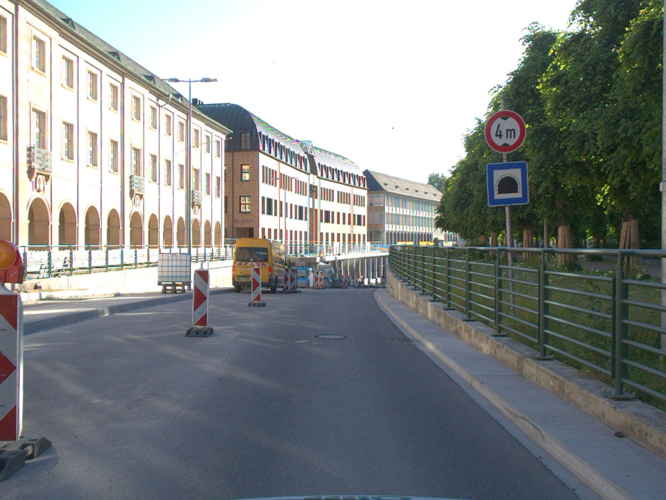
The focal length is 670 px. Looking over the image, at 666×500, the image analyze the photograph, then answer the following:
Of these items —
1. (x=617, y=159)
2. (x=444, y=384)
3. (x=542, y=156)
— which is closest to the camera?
(x=444, y=384)

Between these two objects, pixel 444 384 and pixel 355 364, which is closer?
pixel 444 384

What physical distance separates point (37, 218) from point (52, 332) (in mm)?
26644

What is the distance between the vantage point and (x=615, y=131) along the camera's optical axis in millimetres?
17212

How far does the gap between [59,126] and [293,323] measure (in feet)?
92.0

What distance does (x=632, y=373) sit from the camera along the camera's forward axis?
5751mm

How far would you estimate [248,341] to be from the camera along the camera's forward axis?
11.9 metres

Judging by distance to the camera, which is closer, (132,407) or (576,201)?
(132,407)

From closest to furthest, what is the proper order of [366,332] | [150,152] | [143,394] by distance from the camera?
[143,394], [366,332], [150,152]

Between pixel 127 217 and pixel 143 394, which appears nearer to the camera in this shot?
pixel 143 394

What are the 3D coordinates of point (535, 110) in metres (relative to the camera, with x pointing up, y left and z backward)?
(5.58, -8.52, -28.37)

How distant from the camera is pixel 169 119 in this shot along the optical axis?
5683 centimetres

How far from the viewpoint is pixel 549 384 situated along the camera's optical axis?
7289 millimetres

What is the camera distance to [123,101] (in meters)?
46.9

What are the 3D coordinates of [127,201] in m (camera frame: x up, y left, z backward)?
(3.28, 14.55, -47.39)

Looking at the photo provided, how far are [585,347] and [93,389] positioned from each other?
17.3 ft

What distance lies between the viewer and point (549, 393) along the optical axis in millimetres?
6938

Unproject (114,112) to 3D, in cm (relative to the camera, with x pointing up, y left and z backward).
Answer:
(889, 1489, -4544)

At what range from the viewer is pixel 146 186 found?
166ft

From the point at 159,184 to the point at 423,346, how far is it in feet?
150

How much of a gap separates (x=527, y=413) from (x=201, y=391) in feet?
11.2

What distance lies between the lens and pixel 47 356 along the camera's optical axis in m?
9.49

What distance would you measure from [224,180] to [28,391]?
68.2 metres
